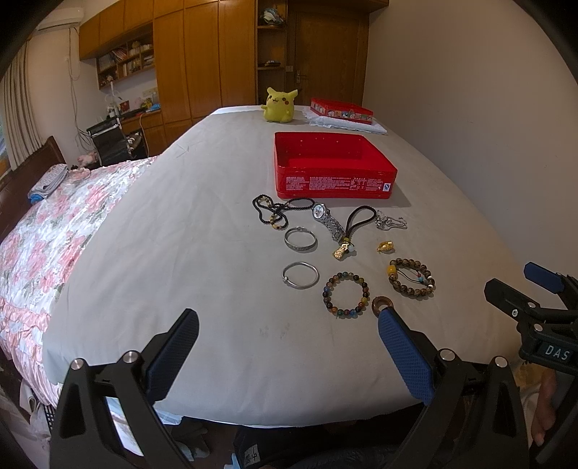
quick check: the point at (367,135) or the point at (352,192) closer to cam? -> the point at (352,192)
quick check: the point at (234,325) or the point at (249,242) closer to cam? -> the point at (234,325)
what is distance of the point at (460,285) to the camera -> The camera is 281 millimeters from the point at (460,285).
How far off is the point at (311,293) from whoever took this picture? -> Maybe 276 millimeters.
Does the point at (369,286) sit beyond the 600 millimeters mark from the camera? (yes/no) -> No
